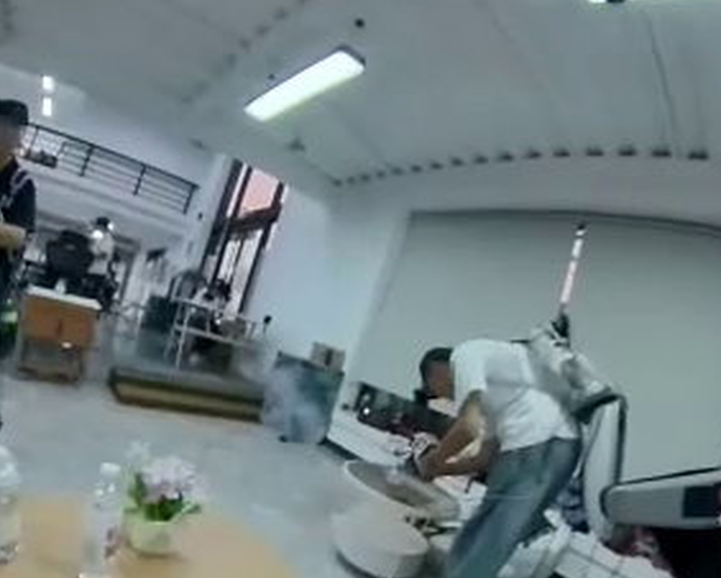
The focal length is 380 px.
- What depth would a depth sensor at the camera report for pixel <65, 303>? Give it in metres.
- around 2.74 meters
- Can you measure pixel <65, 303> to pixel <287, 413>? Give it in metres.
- around 2.18 meters
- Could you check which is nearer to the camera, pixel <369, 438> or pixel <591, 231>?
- pixel <591, 231>
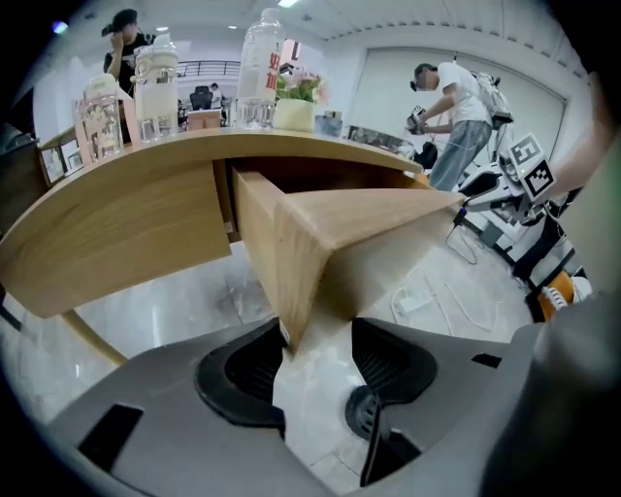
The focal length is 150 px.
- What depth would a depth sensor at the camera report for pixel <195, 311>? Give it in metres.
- around 0.37 meters
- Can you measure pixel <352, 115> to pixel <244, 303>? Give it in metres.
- around 3.68 meters
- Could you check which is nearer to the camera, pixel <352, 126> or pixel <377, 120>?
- pixel <377, 120>
